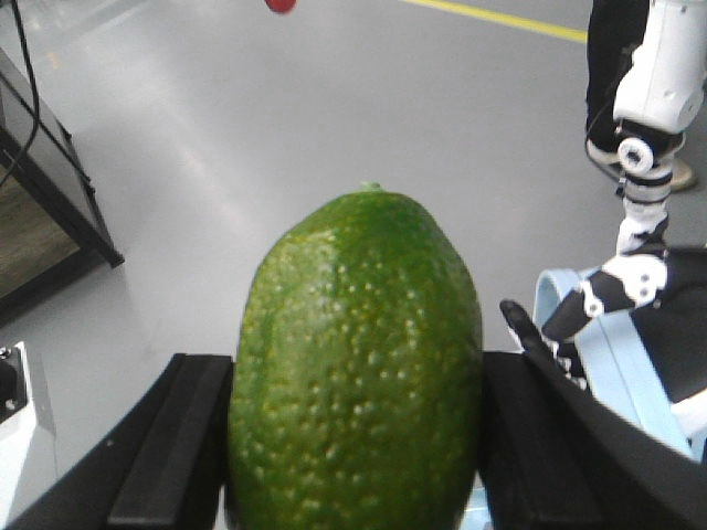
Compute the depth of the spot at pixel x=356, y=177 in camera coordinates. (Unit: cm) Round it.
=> 192 cm
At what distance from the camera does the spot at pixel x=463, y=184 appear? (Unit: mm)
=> 1698 mm
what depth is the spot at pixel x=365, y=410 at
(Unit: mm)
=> 92 mm
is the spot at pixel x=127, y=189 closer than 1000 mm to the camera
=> No
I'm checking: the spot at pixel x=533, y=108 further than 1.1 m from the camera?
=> Yes
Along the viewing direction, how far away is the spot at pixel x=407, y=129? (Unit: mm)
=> 2029 mm
